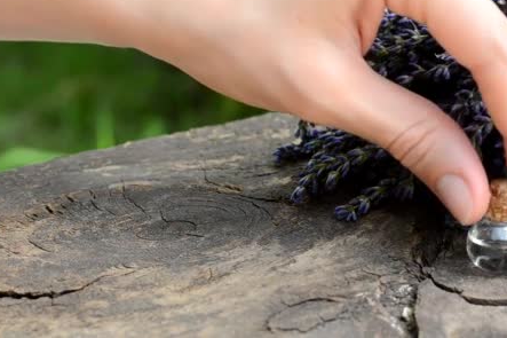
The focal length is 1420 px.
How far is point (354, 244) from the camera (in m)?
0.38
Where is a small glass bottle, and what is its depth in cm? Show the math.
Pixel: (499, 232)
Edge pixels: (492, 272), (506, 179)
Size in the image = √((506 − 492)² + (272 − 179)²) = 94 px
Real size ≈ 2.4 cm
Distance = focal length × real size ÷ size in the image = 1420 × 2.4 ÷ 94 = 36.3 cm
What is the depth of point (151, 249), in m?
0.38
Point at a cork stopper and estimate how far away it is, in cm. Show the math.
Pixel: (502, 201)
Edge pixels: (500, 221), (505, 179)
Size in the image = √((505 − 500)² + (221 − 179)²) = 42 px
Real size ≈ 1.1 cm
Distance = focal length × real size ÷ size in the image = 1420 × 1.1 ÷ 42 = 37.2 cm
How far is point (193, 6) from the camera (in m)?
0.36
